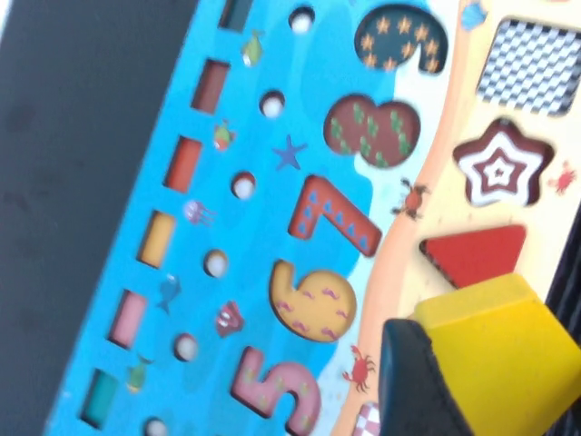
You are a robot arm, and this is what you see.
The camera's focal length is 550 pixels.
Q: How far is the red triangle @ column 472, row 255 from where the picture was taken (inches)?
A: about 7.8 inches
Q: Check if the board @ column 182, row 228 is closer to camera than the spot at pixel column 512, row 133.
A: no
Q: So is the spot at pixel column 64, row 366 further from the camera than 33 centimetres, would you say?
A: no
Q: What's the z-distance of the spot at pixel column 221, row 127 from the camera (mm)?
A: about 247 millimetres
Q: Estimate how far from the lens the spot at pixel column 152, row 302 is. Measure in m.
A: about 0.244 metres
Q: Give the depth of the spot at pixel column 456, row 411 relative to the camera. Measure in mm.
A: about 78 millimetres
